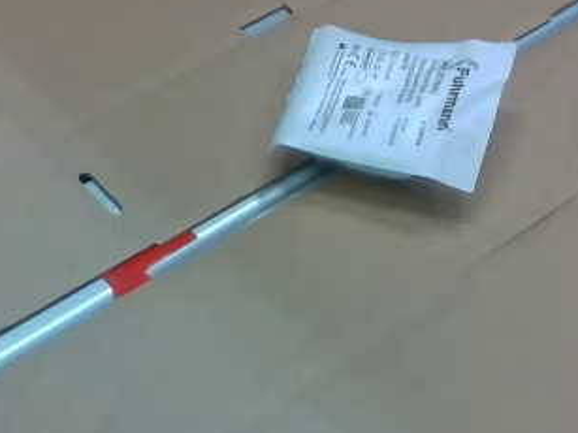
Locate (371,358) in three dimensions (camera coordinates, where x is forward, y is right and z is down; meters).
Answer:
(0.422, 0.030, 0.052)

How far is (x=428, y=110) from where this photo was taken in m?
0.47

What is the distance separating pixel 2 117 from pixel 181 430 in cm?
17.5

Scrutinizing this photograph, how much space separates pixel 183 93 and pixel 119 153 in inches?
1.79

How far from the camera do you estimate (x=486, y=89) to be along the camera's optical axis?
47.0 centimetres

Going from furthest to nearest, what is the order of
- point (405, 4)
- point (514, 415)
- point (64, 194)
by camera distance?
point (405, 4)
point (64, 194)
point (514, 415)

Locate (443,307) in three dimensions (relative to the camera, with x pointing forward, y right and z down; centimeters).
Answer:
(44.0, 5.8, 3.5)

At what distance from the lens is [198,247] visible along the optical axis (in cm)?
45.4

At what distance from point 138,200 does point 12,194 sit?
0.05m

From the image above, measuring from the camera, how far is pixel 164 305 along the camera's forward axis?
43.4 cm

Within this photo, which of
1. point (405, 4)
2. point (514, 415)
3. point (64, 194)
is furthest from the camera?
point (405, 4)

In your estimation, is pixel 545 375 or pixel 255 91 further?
pixel 255 91

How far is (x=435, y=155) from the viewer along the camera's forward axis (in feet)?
1.50

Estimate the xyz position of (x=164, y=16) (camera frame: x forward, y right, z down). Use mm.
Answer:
(547, -58, -93)

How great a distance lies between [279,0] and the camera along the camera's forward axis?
559 millimetres

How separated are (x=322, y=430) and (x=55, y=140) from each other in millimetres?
177

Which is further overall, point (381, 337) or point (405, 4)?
point (405, 4)

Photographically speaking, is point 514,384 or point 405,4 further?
point 405,4

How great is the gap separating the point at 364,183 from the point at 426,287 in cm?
5.8

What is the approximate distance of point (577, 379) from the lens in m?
0.42

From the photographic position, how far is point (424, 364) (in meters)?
0.42

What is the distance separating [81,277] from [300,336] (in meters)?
0.09

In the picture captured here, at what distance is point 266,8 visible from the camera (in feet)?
1.82
